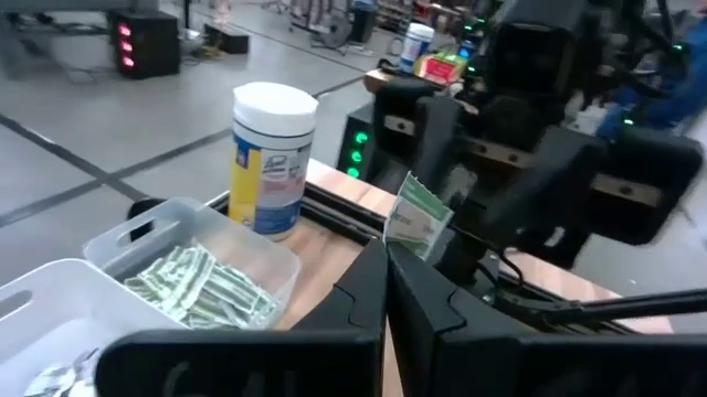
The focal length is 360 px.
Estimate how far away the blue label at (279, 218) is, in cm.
54.0
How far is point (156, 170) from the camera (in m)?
2.012
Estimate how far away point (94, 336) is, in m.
0.361
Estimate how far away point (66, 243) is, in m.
1.469
